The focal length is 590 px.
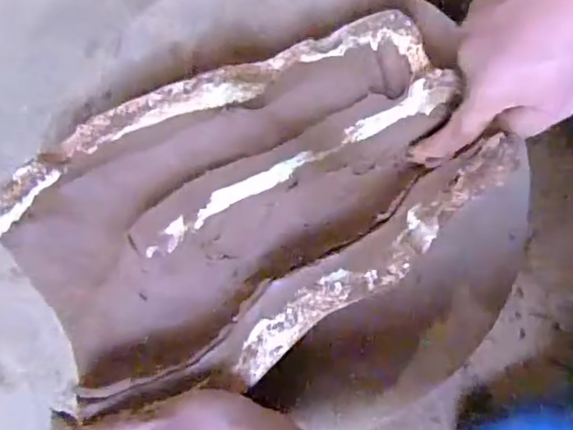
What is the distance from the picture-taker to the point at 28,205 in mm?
441

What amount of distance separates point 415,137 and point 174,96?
0.184 m

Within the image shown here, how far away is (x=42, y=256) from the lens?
443mm

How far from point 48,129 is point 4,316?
0.941 feet

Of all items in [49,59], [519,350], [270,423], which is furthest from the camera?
[49,59]

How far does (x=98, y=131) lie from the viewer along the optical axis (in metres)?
0.454

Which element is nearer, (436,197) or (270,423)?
(270,423)

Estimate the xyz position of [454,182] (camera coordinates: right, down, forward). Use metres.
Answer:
(0.122, -0.023, 0.418)

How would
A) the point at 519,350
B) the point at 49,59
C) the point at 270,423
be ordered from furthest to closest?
the point at 49,59 > the point at 519,350 > the point at 270,423

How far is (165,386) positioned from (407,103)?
26.2 centimetres

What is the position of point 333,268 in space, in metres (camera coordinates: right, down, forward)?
(0.032, 0.036, 0.396)

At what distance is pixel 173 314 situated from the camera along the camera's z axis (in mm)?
429

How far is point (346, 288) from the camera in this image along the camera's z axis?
1.278 feet

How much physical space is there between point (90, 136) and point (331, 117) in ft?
0.592

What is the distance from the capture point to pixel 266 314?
0.395 meters

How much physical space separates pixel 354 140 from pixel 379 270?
0.107 meters

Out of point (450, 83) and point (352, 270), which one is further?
point (450, 83)

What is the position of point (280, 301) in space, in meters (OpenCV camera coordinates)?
(-0.003, 0.057, 0.395)

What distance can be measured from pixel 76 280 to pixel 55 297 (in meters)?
0.020

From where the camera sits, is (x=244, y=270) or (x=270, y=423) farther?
(x=244, y=270)

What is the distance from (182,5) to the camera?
1.789 ft

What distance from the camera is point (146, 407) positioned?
0.394m

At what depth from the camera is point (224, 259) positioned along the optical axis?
42.9 centimetres
